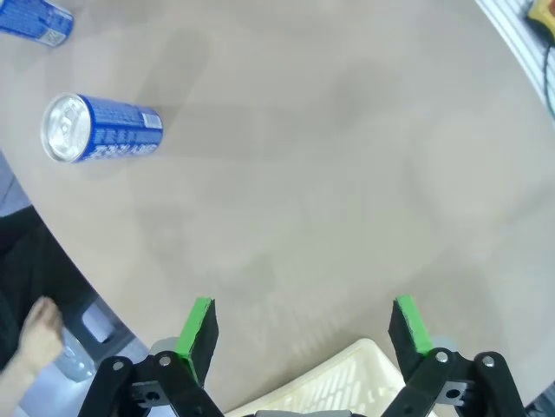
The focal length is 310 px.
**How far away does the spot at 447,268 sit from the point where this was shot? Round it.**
32 cm

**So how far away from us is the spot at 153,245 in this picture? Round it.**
34 cm

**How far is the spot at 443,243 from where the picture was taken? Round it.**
31 cm

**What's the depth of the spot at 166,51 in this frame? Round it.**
29 cm

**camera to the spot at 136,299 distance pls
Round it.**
35 cm

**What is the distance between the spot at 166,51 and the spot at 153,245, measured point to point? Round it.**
21 cm

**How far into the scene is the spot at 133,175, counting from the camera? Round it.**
32 cm

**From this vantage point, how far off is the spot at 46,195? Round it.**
34 cm

